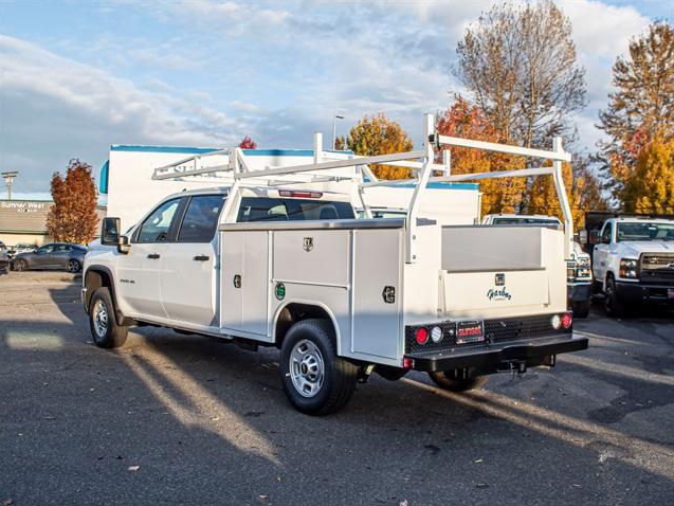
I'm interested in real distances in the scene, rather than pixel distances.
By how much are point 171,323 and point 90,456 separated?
3180 millimetres

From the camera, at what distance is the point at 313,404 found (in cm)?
599

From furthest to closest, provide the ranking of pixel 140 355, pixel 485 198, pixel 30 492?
1. pixel 485 198
2. pixel 140 355
3. pixel 30 492

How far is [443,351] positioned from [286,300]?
1.57m

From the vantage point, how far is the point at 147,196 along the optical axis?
1817 cm

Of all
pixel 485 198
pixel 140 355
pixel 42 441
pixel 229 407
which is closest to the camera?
pixel 42 441

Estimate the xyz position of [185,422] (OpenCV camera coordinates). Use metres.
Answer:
(-1.23, 1.38, 5.82)

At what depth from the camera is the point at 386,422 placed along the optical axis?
6.01m

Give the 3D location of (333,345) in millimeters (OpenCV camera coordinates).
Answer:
(-26, 753, 5816)

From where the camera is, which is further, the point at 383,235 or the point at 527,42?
the point at 527,42

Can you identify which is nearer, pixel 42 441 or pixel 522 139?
pixel 42 441

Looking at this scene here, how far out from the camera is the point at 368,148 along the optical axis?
3547 centimetres

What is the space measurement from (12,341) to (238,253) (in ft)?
15.2

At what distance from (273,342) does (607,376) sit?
403cm

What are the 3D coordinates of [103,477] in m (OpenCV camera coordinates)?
(-1.48, 1.42, 4.53)

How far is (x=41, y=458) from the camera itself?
4.87 metres

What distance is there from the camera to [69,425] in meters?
5.69

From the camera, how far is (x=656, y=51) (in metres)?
34.5

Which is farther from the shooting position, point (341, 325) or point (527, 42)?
point (527, 42)

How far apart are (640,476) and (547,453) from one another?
0.69 meters

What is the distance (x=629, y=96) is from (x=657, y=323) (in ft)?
83.0

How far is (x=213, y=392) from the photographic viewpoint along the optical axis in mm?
6960

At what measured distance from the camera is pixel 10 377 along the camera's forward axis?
7369 mm
